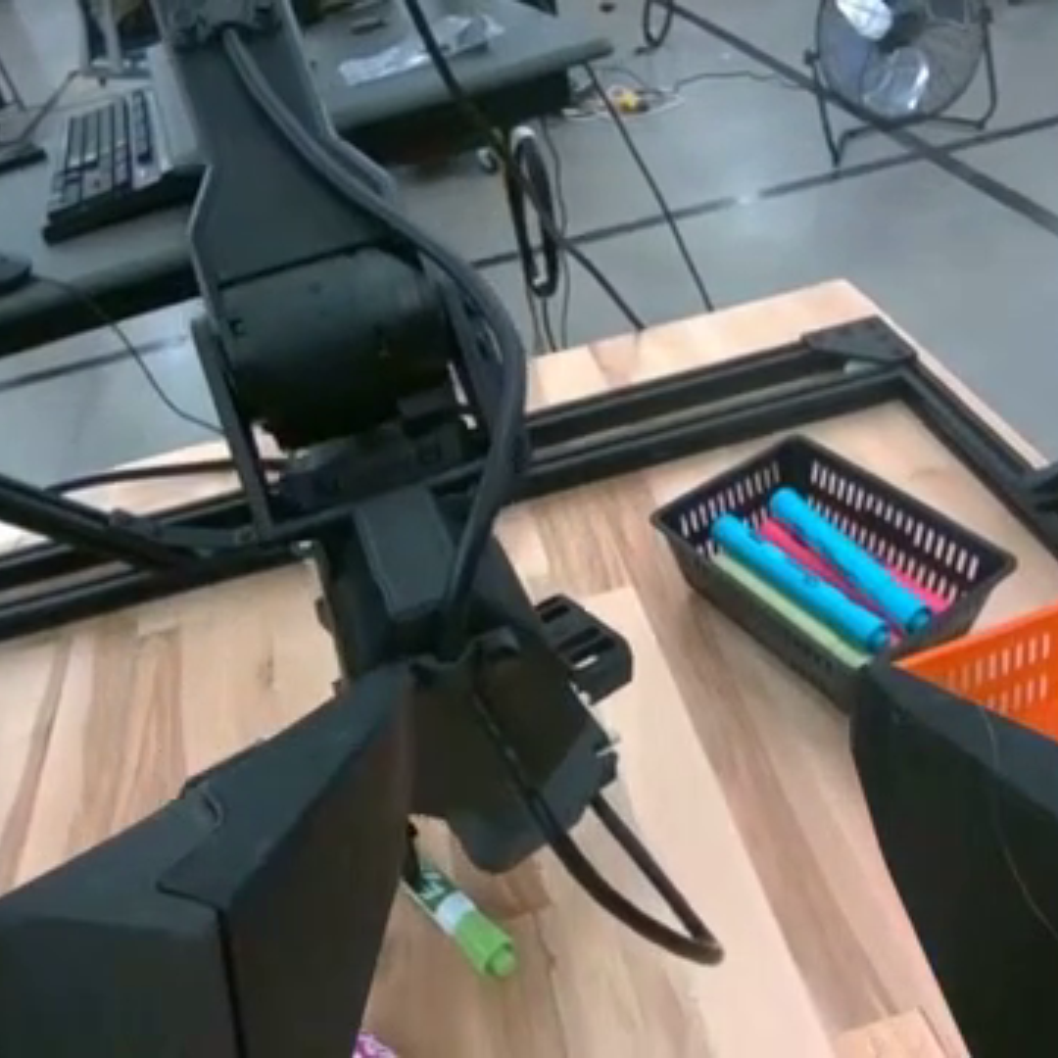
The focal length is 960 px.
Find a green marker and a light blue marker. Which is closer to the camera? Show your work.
Green marker: pixel (483, 941), depth ~ 39.8 cm
Light blue marker: pixel (827, 542), depth ~ 52.0 cm
Depths: 39.8 < 52.0
Closer to the camera: green marker
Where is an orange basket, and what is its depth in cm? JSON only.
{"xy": [1056, 665], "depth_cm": 43.7}
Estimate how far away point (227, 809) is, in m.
0.072
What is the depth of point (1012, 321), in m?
2.240
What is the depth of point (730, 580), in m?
0.508
